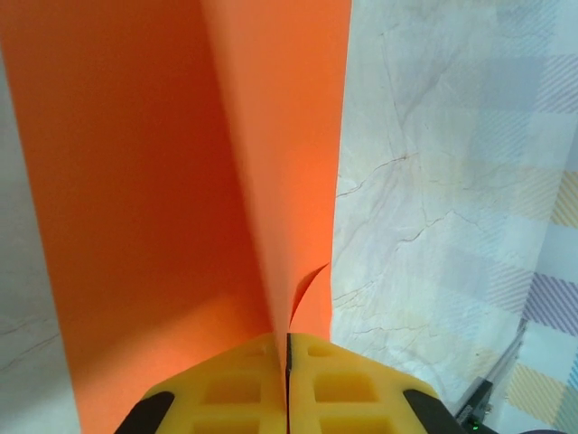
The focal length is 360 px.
* **true distance the spot at <234, 151> to the spot at <553, 195>:** 56 cm
* **true distance the orange sheet seen at <153, 181> to the spot at <17, 419>:** 6 cm
* **true distance the spot at <153, 123> to the spot at <62, 223>:** 3 cm
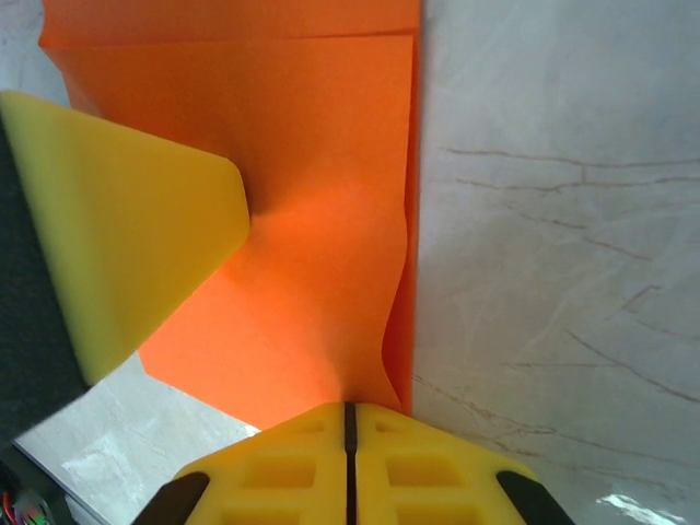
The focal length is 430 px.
* **true distance the spot at <412, 118> to the table seen at <547, 275>:** 3 cm
* **true distance the spot at <231, 19> to the spot at <139, 397>:** 13 cm
* **true distance the spot at <191, 271> to the spot at <210, 214>:** 1 cm
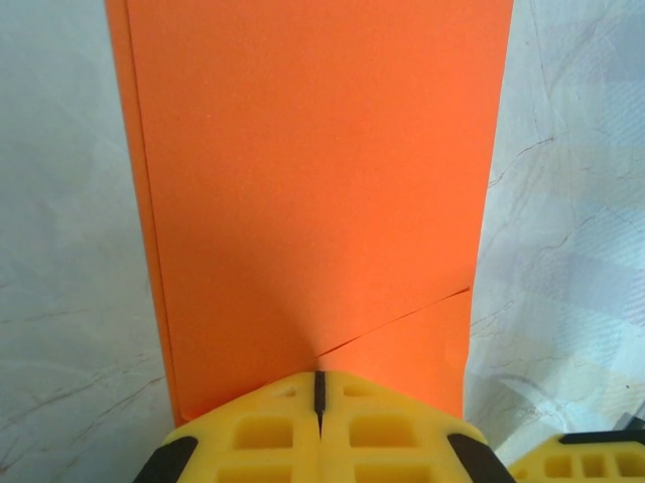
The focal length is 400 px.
* **true distance the spot at <500, 211> to the spot at <431, 210>:** 4 cm
* **true distance the spot at <207, 351> to the paper seen at <312, 171>:** 4 cm
* **true distance the spot at <123, 304> to the spot at <472, 168>:** 10 cm
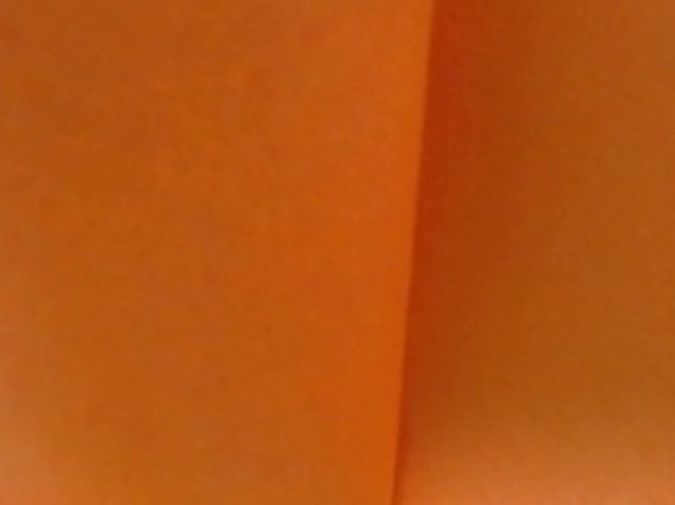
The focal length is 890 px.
* **true distance the spot at <207, 460> to the spot at <533, 349>:** 3 cm
* **true distance the paper seen at <474, 227> to the spot at <69, 370>:** 4 cm
* **true distance the spot at <377, 336> to the spot at <94, 390>:** 3 cm
